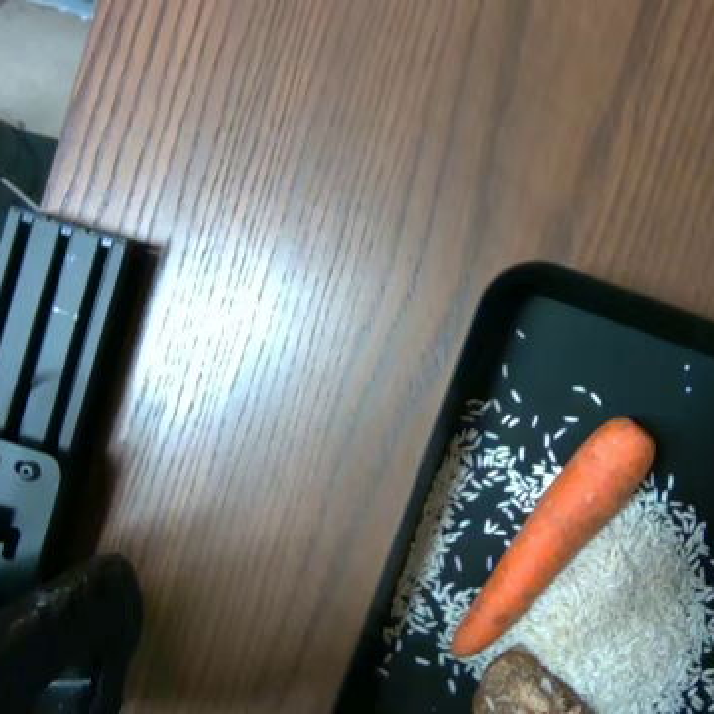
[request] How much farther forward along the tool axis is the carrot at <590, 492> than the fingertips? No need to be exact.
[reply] 16 cm
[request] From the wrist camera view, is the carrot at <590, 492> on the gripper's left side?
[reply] nope
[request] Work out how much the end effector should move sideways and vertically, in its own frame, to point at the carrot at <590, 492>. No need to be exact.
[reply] right: 6 cm, down: 10 cm
